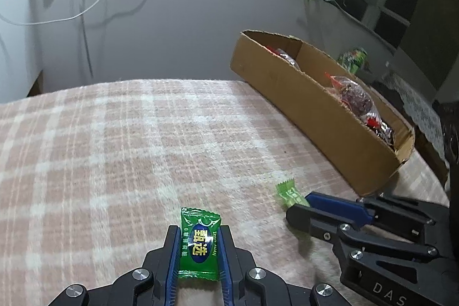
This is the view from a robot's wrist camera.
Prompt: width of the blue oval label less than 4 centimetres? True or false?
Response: True.

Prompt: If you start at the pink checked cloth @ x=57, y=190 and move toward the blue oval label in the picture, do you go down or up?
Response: Down.

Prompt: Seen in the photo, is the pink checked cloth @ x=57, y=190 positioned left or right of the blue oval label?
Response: Left.

